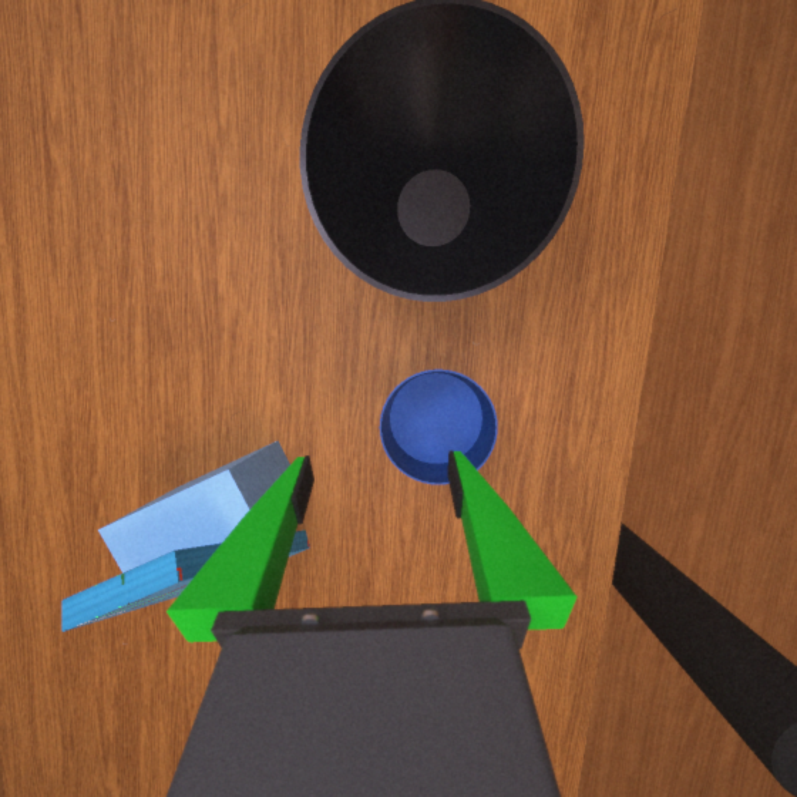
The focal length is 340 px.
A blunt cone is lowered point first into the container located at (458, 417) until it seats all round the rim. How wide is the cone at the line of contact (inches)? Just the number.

3.3

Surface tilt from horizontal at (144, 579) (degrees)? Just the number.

26

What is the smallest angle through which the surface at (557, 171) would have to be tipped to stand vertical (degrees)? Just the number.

31

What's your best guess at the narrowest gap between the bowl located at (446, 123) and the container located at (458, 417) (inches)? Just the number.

2.1

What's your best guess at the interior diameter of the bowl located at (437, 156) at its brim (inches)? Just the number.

6.4

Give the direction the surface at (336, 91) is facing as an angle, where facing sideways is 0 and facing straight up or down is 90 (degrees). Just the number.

29

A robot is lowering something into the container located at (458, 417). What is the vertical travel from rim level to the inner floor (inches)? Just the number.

1.5

